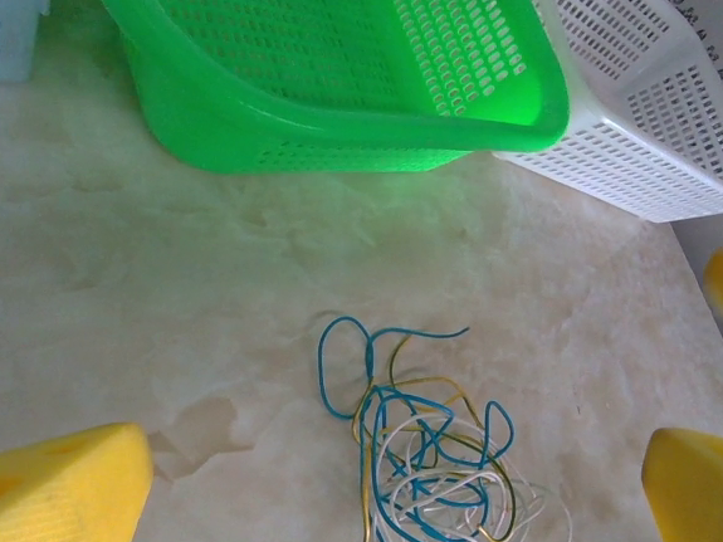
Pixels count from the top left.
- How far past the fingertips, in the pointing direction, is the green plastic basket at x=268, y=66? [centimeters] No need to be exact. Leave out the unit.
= 25
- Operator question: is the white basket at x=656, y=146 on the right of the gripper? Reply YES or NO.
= YES
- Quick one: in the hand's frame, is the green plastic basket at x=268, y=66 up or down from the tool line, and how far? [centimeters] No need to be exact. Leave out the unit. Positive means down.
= -5
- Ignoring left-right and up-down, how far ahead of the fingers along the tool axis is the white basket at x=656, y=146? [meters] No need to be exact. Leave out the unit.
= 0.28
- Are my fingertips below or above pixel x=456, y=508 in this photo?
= above
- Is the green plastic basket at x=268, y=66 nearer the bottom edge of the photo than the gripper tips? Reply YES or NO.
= NO
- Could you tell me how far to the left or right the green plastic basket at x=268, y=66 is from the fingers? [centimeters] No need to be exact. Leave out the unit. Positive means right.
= -8
